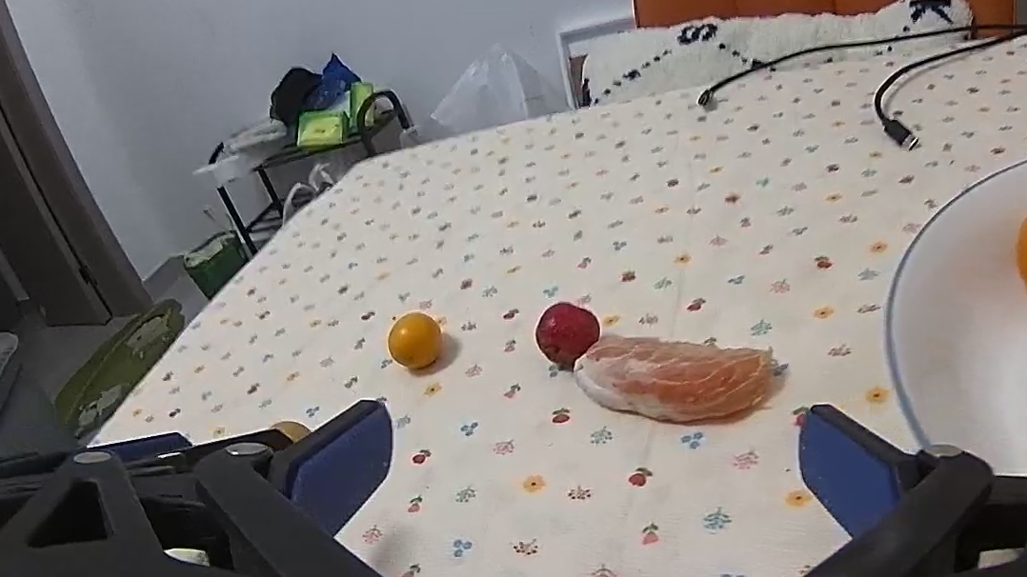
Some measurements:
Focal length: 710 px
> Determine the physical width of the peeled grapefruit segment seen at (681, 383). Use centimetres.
2.7
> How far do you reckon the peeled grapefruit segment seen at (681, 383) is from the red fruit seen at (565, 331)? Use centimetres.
6.1
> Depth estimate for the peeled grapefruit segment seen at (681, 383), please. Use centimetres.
22.8
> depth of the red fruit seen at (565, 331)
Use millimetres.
273
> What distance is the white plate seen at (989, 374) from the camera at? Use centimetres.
19.6
